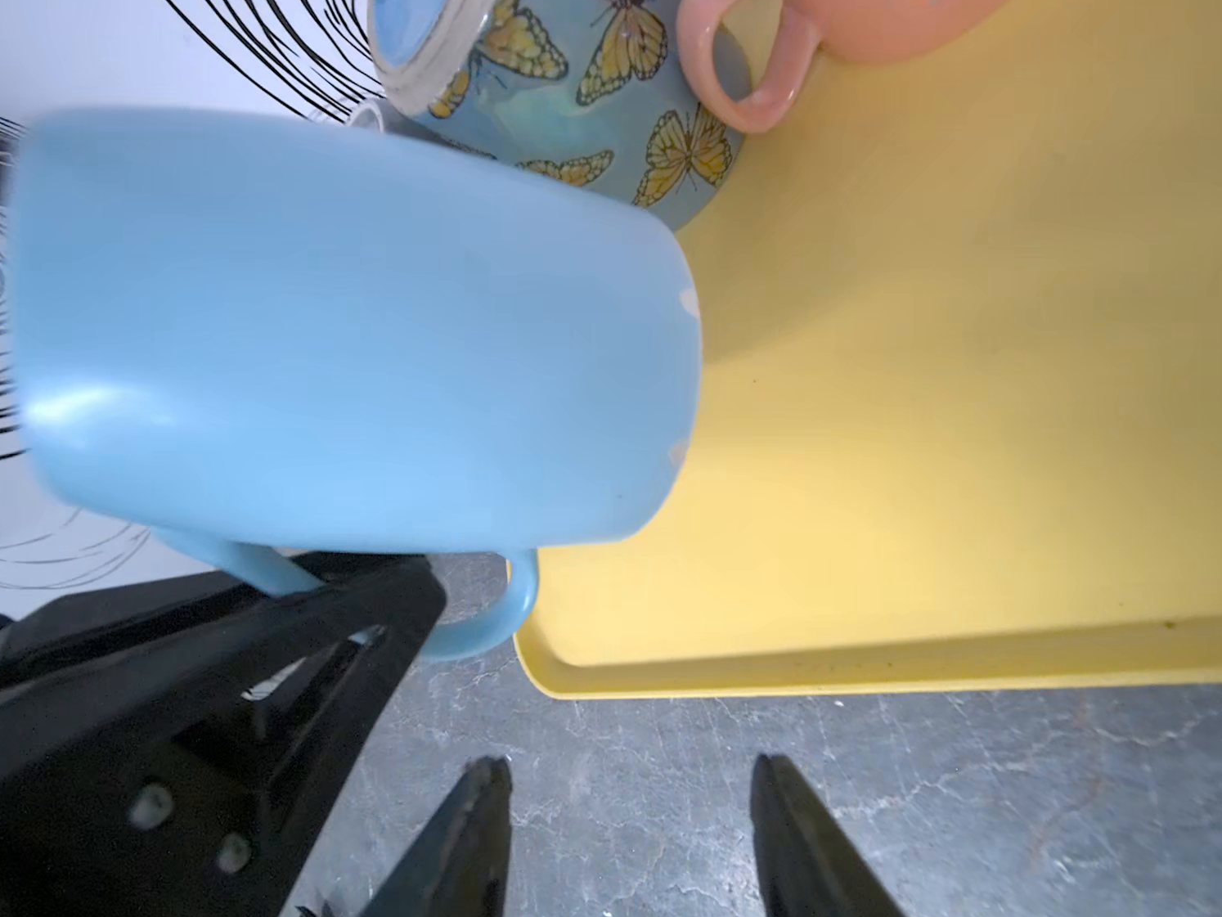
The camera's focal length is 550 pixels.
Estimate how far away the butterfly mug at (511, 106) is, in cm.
18.2
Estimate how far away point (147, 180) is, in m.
0.084
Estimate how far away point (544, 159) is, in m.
0.188
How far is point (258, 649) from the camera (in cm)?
11.2
